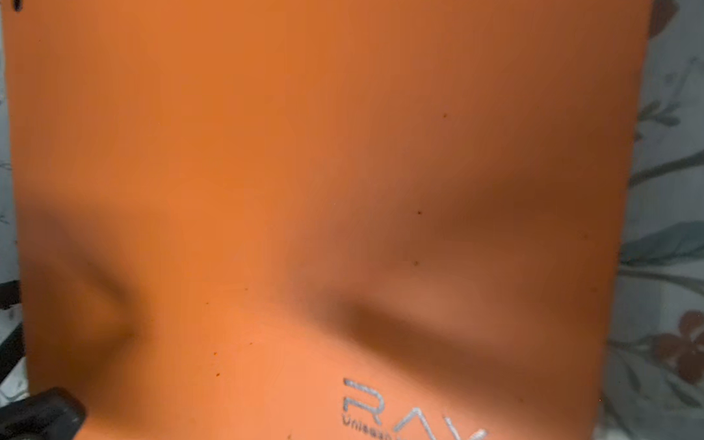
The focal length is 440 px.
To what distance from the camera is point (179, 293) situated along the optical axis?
0.15 metres

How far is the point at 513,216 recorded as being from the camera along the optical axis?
3.82 inches

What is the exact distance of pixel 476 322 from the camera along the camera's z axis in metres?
0.10

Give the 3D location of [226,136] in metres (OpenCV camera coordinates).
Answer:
(-0.038, -0.024, 0.136)

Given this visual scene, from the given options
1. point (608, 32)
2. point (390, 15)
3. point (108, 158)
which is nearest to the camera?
point (608, 32)

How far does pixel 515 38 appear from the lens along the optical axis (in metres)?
0.09

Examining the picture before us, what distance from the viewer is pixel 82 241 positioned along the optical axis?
17.8cm

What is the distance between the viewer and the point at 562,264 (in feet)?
0.30

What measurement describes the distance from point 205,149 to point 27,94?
10.2 centimetres

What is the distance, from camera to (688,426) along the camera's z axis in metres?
0.09

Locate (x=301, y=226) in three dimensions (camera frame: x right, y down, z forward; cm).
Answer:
(-1.4, 0.2, 12.6)

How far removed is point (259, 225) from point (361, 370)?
0.163ft

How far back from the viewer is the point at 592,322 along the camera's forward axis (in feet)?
0.30

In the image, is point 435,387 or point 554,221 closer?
point 554,221

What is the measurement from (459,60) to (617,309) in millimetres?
66

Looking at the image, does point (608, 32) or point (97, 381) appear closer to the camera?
point (608, 32)

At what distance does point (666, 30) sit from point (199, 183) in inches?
5.07

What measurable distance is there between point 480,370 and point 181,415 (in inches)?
4.32

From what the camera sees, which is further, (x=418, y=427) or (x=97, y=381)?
(x=97, y=381)

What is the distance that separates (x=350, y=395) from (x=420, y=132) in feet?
0.24

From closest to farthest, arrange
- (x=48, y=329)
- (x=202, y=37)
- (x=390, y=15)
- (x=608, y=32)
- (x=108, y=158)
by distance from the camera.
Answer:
(x=608, y=32), (x=390, y=15), (x=202, y=37), (x=108, y=158), (x=48, y=329)

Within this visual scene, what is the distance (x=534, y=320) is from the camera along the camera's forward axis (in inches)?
3.81

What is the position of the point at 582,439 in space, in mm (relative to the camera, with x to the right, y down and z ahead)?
(51, 46, 94)
